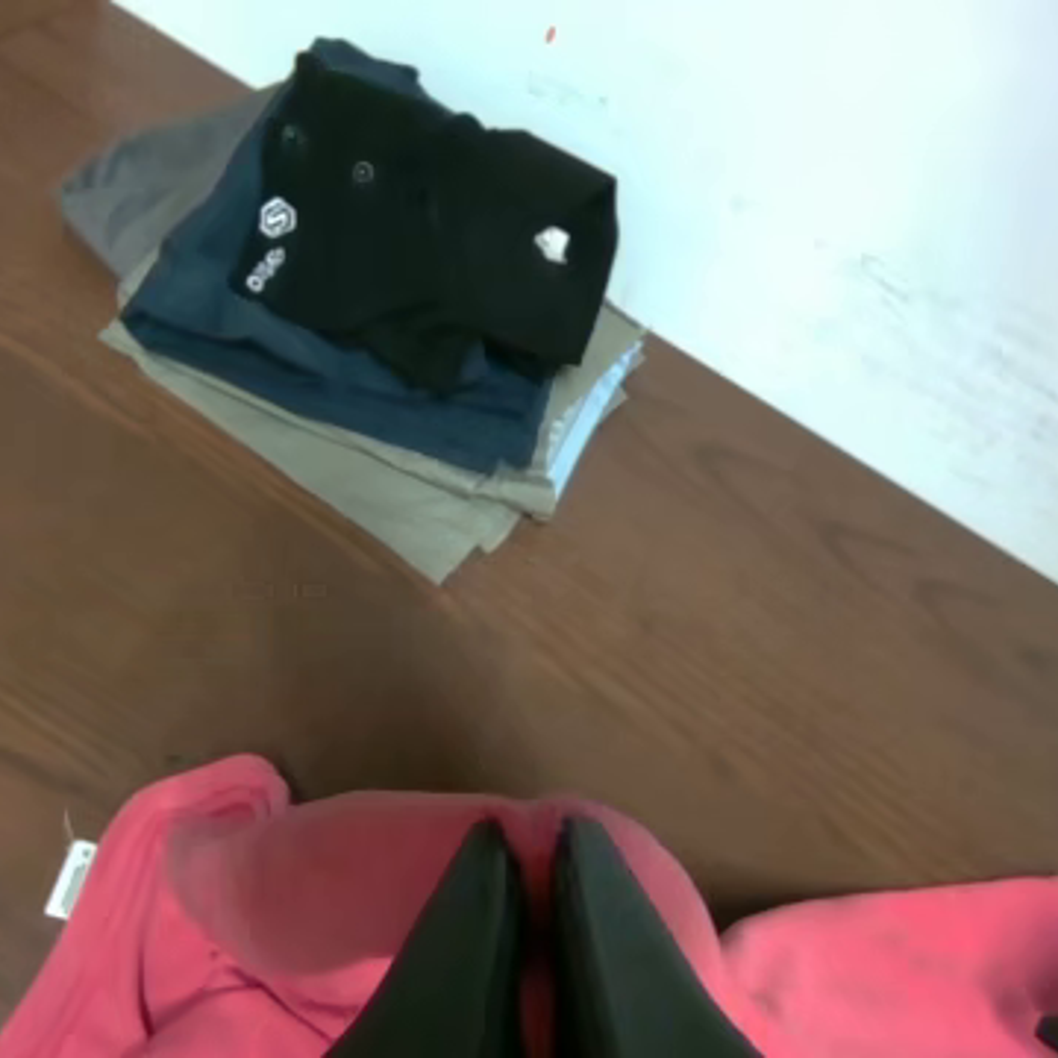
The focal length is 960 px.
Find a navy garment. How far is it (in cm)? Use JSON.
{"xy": [201, 324], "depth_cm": 54.5}
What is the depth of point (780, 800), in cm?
57.9
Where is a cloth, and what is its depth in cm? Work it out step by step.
Pixel: (430, 239)
Edge pixels: (263, 182), (597, 304)
Apparent size = sqrt((597 - 263)**2 + (304 - 182)**2) = 356 px
Physical size ~ 22.2 cm
Depth = focal length * physical size / apparent size = 960 * 22.2 / 356 = 59.9 cm
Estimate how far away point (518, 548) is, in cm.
61.0
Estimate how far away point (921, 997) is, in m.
0.519
